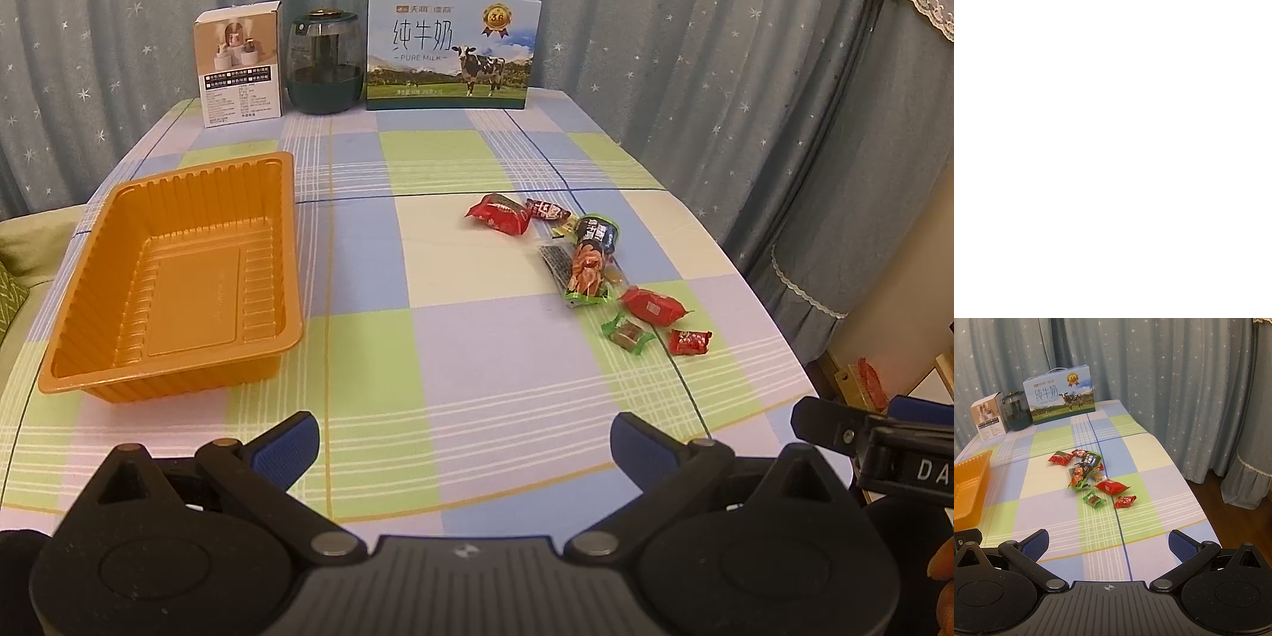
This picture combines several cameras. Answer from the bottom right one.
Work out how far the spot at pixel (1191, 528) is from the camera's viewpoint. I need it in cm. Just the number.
31.0

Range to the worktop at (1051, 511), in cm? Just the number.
36.9

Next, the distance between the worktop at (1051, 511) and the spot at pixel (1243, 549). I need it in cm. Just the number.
36.2

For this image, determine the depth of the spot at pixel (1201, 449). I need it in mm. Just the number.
1242

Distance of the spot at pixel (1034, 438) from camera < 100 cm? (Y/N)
Y

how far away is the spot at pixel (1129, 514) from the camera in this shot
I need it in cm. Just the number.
35.0

